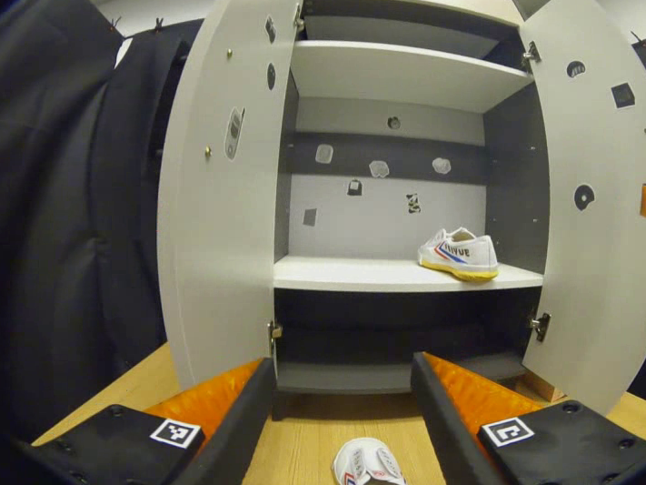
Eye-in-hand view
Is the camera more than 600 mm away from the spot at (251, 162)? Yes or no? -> no
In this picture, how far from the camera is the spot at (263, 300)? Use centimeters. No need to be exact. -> 37 cm
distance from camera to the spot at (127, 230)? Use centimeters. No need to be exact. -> 80 cm
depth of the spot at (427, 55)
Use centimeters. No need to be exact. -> 38 cm
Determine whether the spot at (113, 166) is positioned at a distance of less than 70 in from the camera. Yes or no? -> yes
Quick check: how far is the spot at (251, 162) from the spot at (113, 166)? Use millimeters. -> 760 mm
